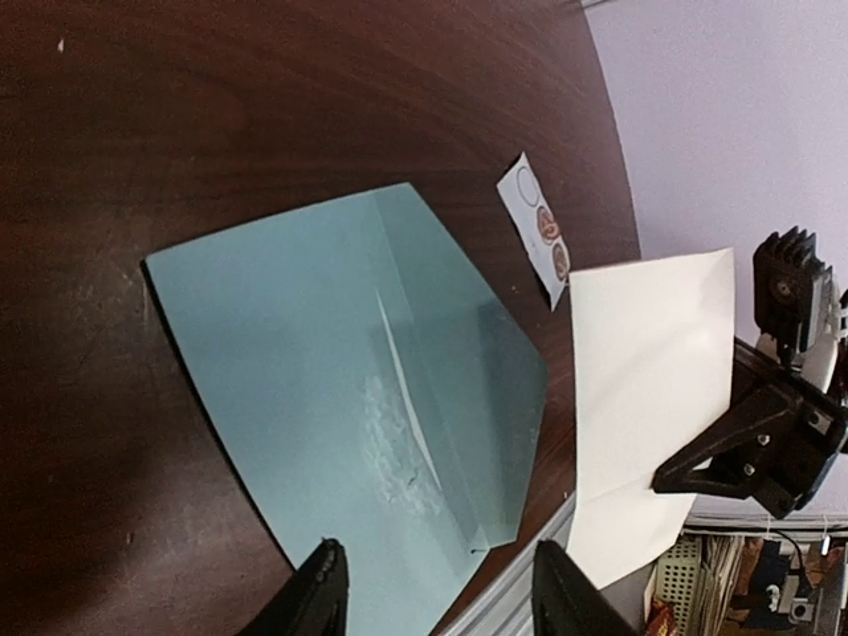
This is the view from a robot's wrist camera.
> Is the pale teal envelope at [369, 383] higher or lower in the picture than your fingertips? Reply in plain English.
In the picture, the pale teal envelope at [369, 383] appears higher than the fingertips.
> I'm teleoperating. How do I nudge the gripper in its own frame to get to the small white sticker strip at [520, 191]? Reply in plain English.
Estimate: 2.3 inches to the right, 2.0 inches up and 10.6 inches forward.
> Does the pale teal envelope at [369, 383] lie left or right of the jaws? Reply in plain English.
Left, judging by the image.
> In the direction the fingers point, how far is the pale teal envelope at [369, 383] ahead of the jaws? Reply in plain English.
Around 3.9 inches forward.
